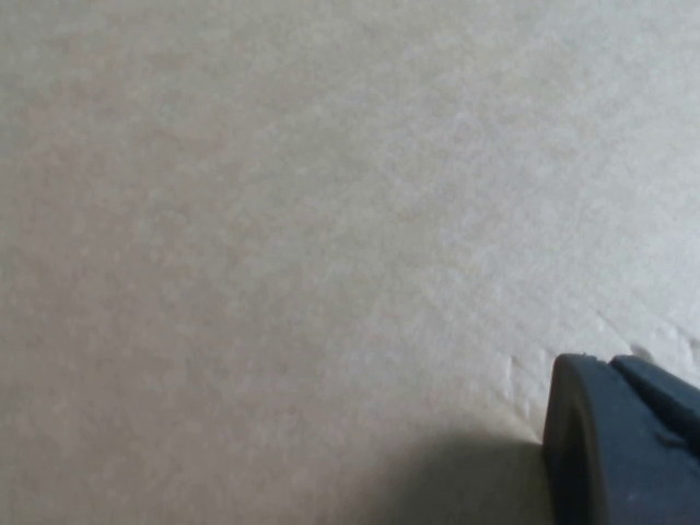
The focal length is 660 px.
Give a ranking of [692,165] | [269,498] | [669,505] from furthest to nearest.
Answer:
[692,165]
[269,498]
[669,505]

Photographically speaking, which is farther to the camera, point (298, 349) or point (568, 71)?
point (568, 71)

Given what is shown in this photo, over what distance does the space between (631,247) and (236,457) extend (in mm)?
93

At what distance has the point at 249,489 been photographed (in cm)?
10.8

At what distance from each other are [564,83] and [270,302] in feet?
0.315

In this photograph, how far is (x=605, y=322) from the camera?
0.433ft

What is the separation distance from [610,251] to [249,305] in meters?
0.077

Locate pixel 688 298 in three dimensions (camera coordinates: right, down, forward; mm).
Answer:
(71, 5, 137)

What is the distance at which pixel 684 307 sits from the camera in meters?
0.136

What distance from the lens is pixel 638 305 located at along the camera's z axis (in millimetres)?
135

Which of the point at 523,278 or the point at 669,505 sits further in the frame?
the point at 523,278

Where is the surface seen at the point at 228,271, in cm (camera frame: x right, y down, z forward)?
(-2.2, 0.0, 12.7)

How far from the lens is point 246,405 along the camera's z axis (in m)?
0.115

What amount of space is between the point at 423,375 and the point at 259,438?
3.2cm

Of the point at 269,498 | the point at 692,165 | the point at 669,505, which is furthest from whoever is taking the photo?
the point at 692,165

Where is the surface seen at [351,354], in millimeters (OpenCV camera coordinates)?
(2, 15, 122)

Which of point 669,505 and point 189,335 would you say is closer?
point 669,505

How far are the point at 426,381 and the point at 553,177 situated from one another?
60mm

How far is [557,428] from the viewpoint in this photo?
11.1 cm

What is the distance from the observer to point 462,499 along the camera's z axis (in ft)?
0.365

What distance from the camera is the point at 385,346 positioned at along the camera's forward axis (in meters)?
0.123

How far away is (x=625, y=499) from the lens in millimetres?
74
